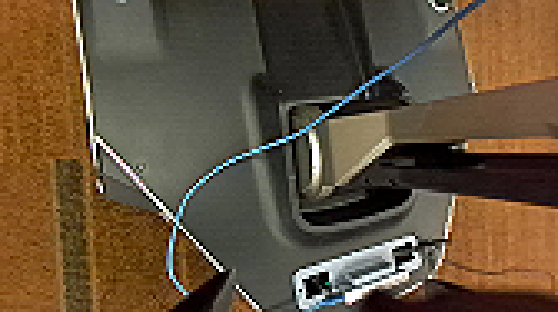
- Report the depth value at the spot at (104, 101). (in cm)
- 35.7 cm.
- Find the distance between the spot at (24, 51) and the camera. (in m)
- 0.582 m.
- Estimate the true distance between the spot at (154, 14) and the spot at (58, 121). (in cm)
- 37.6 cm.
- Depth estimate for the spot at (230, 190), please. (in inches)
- 15.2 in.
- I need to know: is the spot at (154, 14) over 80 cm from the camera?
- Nope.
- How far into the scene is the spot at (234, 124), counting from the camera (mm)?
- 399 mm.
